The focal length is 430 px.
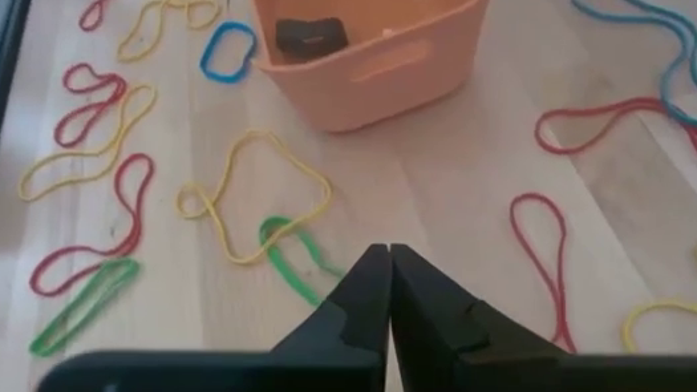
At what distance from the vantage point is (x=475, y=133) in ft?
0.896

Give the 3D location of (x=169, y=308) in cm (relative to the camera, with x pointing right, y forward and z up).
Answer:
(-11.0, 26.4, -6.9)

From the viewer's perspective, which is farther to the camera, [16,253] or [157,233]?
[16,253]

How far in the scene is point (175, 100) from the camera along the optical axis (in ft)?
1.150

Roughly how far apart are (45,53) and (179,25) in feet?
0.491

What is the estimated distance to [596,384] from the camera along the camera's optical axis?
3.4cm

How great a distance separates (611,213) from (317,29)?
0.225 meters

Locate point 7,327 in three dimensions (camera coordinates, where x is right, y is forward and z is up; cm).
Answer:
(-22.7, 28.5, -8.8)

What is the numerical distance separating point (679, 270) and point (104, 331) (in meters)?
0.323

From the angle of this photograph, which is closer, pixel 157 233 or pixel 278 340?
pixel 278 340

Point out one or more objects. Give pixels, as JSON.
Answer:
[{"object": "bin", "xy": [376, 40]}, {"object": "green band", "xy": [296, 259]}]

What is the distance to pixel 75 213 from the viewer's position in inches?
12.52

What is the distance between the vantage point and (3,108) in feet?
1.330

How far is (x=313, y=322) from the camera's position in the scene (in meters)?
0.067

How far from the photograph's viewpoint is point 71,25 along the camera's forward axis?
1.443ft

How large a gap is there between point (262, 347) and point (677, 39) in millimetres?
317

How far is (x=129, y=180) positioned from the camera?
32.1cm
